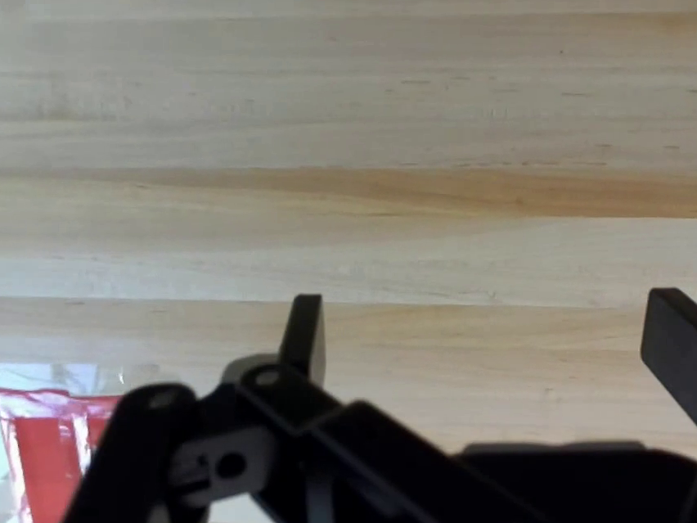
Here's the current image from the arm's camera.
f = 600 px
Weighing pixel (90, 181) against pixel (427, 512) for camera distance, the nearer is pixel (427, 512).
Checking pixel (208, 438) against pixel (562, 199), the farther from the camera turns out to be pixel (562, 199).
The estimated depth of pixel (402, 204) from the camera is 43.5 cm.
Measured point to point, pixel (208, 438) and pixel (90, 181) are 39.4 cm apart.
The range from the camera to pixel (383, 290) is 45.5 cm.
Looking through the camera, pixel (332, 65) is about 41.3 cm away.
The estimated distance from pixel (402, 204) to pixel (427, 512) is 36.8 cm.
